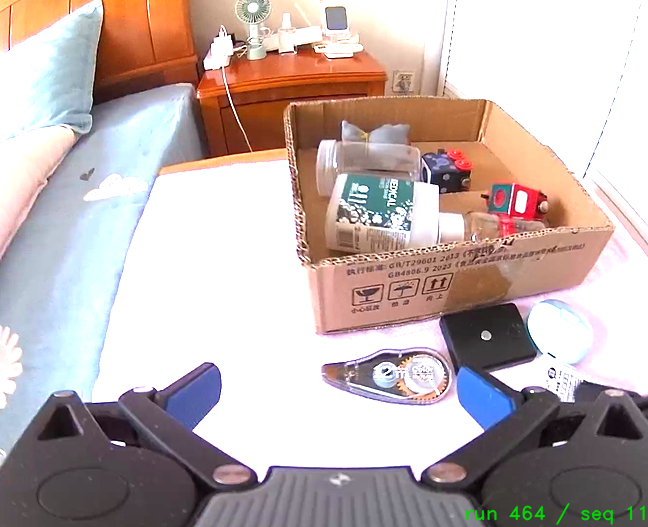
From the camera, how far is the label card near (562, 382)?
I'd say 21.2 centimeters.
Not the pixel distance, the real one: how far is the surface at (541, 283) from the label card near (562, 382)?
Roughly 8.4 centimeters.
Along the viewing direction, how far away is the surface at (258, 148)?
I'd estimate 93.7 centimeters.
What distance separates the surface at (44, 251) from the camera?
Roughly 45.8 centimeters.
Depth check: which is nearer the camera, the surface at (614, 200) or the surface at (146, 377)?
The closer one is the surface at (146, 377).
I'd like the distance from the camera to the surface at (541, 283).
Somewhere near 25.9 centimeters.
